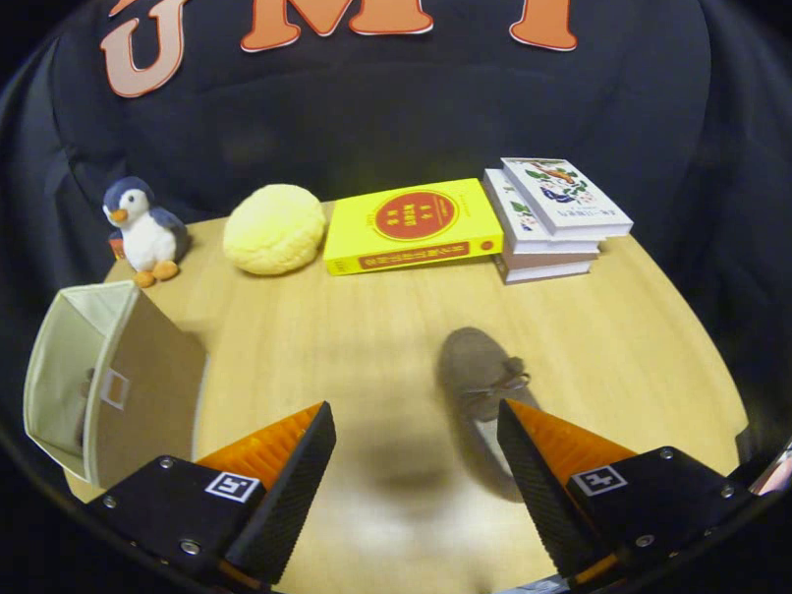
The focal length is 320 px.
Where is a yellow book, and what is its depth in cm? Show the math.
Pixel: (411, 225)
Edges: (327, 237), (494, 215)
Span in the image = sqrt((494 - 327)**2 + (237 - 215)**2) = 168 px
Actual span ~ 26.1 cm
Depth = focal length * actual span / span in the image = 320 * 26.1 / 168 = 49.7 cm
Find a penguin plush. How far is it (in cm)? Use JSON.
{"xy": [142, 230], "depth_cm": 41.6}
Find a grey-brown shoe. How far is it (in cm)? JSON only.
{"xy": [480, 383], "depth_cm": 27.8}
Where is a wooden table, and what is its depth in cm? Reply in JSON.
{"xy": [632, 343], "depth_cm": 37.1}
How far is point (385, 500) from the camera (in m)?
0.239
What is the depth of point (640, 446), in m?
0.251
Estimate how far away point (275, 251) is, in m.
0.429
